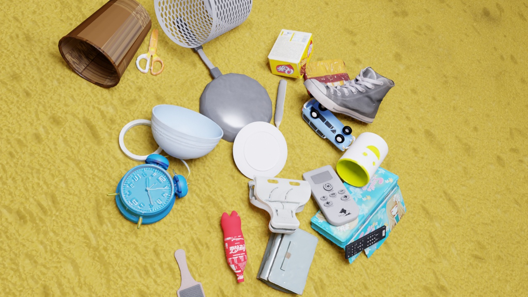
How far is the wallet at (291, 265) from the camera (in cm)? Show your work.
Edges: (297, 228), (278, 290)
Physical size ≈ 13.5 cm
Size in the image = √((297 - 278)² + (290 - 228)²) = 65 px
Focal length ≈ 380 px
Depth = focal length · physical size / size in the image = 380 · 13.5 / 65 = 78.9 cm
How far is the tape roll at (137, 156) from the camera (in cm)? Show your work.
Edges: (129, 121), (144, 160)
Physical size ≈ 8.9 cm
Size in the image = √((144 - 129)² + (160 - 121)²) = 42 px
Depth = focal length · physical size / size in the image = 380 · 8.9 / 42 = 80.5 cm
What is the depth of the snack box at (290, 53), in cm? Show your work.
Edges: (290, 30), (290, 77)
Physical size ≈ 12.0 cm
Size in the image = 77 - 30 = 47 px
Depth = focal length · physical size / size in the image = 380 · 12.0 / 47 = 97.0 cm
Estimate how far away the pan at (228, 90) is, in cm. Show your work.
Edges: (199, 45), (266, 122)
Physical size ≈ 24.1 cm
Size in the image = √((266 - 199)² + (122 - 45)²) = 102 px
Depth = focal length · physical size / size in the image = 380 · 24.1 / 102 = 89.8 cm
